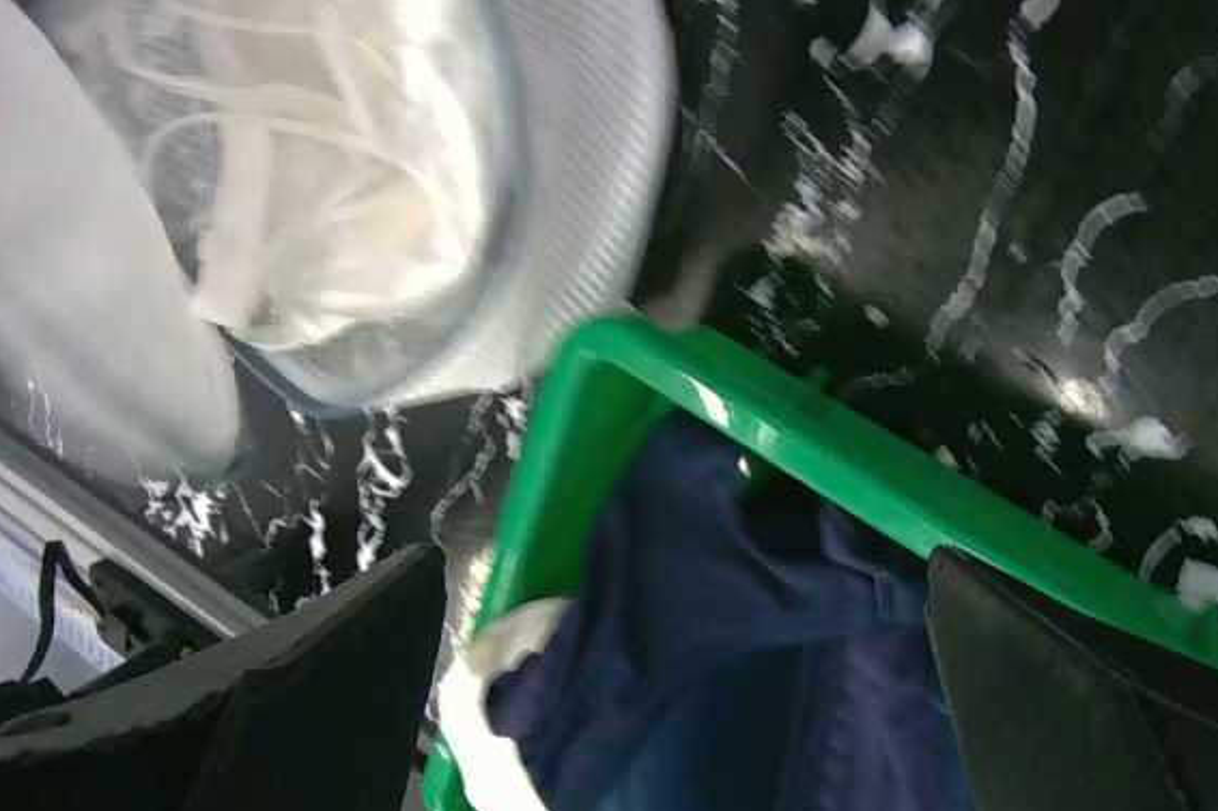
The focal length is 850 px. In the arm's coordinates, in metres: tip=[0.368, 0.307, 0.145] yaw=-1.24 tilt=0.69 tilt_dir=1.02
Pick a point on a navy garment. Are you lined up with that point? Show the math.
Navy garment: pixel (728, 723)
Where the gripper would land if it went straight down: (818, 444)
Error right in the picture ~ -0.026 m
Error up in the picture ~ -0.097 m
Picture right, in the arm's axes = (cos(yaw), sin(yaw)) = (cos(-1.24), sin(-1.24)) = (0.325, -0.946)
Picture up, in the arm's axes = (-sin(yaw), cos(yaw)) = (0.946, 0.325)
Move = error right * picture right + error up * picture up = -0.026 * (0.325, -0.946) + (-0.097) * (0.946, 0.325) = (-0.100, -0.007) m
Goal = tip + move = (0.368, 0.307) + (-0.100, -0.007) = (0.268, 0.300) m
Distance to move = sqrt((-0.100)**2 + (-0.007)**2) = 0.100 m
Lined up (within 0.02 m)? 0.100 >= 0.02, so no
